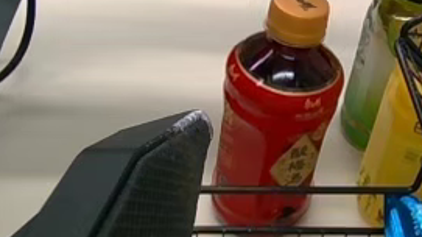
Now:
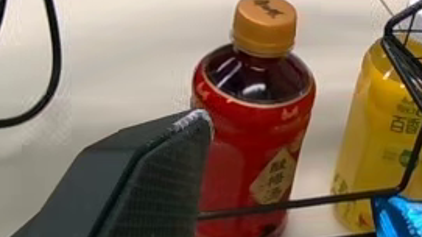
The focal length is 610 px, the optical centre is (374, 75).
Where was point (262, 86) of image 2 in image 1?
[290, 74]
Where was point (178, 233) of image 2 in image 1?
on the gripper
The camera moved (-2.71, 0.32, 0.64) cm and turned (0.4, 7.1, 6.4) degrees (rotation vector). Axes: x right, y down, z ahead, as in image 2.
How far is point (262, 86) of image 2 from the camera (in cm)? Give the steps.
Match in image 1: (290, 74)
Lens distortion: small
With the camera's turn undone = (290, 74) rotated by (-0.4, -7.1, -6.4) degrees = (212, 92)
Parallax in x = 212 − 262 = -50 px
Pixels from centre = 212 − 374 = -162 px
Depth = (focal length × move right − pixels from centre × move ahead) ÷ parallax = (610 × (-2.71) − (-162) × 0.64) ÷ (-50) = (-1653.1 − (-103.68)) ÷ (-50) = -1549.42 ÷ (-50) = 31.0 cm
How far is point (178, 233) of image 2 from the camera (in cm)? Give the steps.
Match in image 1: it moves with the camera, so can't triangulate
Estimated depth ≈ 8.3 cm
